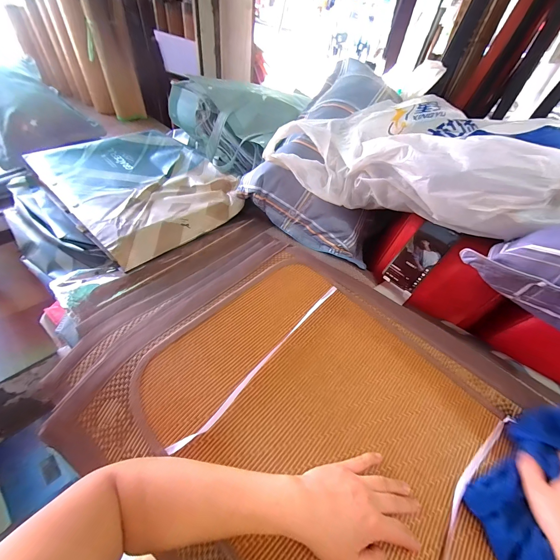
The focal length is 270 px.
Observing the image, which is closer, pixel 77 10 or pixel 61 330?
pixel 61 330

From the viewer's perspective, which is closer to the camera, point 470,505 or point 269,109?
point 470,505

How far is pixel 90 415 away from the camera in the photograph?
369mm

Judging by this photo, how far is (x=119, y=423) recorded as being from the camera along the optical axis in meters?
0.36

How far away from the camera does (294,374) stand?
0.41 metres

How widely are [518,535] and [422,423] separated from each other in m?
0.14

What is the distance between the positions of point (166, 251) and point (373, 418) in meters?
0.50

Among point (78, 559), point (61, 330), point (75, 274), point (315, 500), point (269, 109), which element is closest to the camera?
point (78, 559)

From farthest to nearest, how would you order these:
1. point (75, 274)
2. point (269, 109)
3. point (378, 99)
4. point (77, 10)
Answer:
point (77, 10)
point (269, 109)
point (378, 99)
point (75, 274)

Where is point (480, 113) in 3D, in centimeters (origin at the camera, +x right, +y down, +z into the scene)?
(63.3, -52.6, 83.9)

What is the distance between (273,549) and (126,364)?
0.961 ft

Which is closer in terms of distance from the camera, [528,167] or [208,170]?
[528,167]

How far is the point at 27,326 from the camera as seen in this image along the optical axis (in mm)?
1136

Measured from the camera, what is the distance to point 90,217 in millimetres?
581

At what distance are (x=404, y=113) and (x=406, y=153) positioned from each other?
242 millimetres

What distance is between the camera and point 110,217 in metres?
0.59

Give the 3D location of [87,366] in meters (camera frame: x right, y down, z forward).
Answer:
(-0.295, 0.131, 0.405)

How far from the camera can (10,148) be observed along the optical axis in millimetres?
1041

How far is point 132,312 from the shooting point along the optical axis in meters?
0.46

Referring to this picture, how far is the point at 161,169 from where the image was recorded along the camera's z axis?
0.80 metres

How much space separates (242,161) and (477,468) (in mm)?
820

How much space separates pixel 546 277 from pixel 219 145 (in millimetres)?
800

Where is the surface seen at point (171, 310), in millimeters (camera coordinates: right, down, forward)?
(-189, 53, 463)
